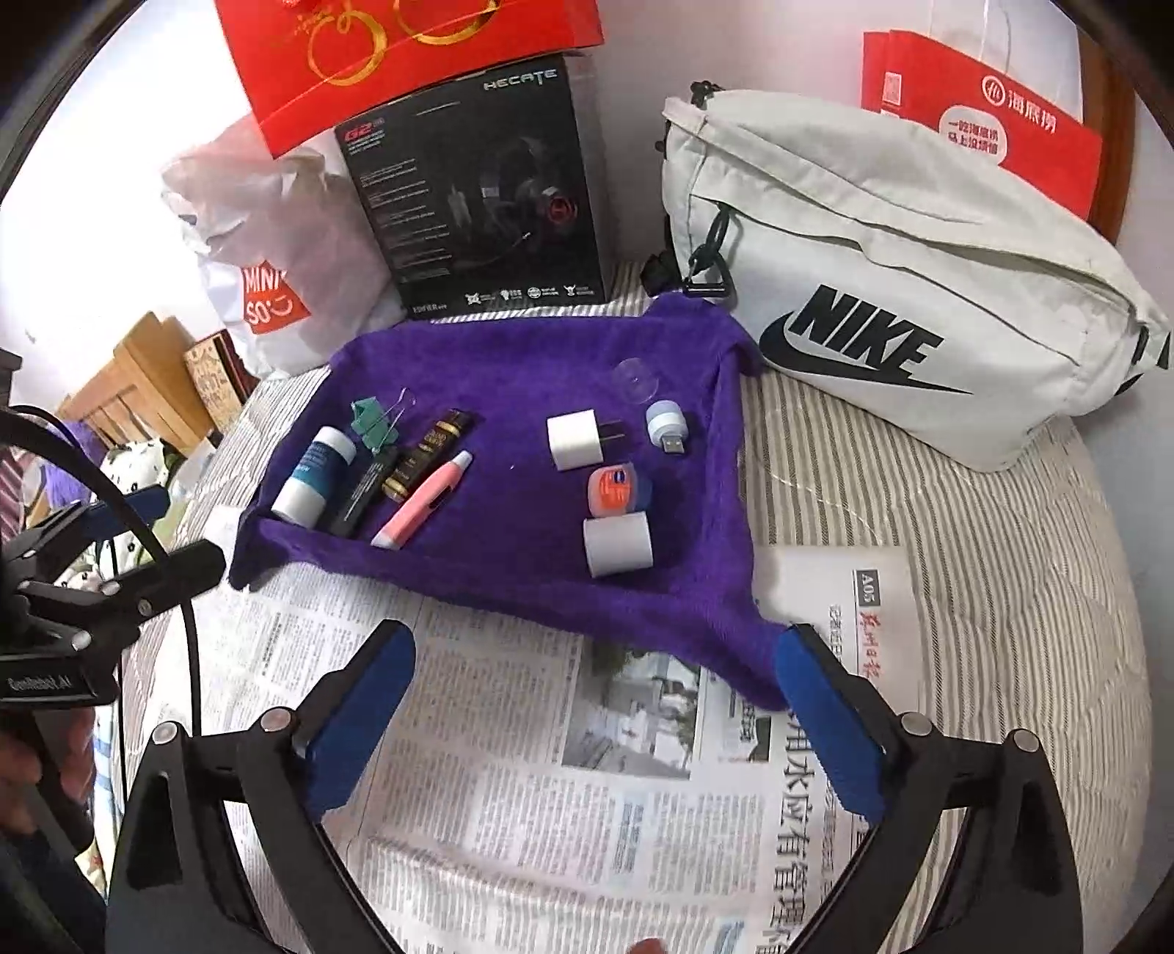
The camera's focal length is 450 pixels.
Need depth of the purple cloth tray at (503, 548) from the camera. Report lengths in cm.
25.5 centimeters
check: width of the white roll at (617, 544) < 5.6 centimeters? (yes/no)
yes
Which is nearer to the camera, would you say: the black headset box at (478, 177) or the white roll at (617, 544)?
the white roll
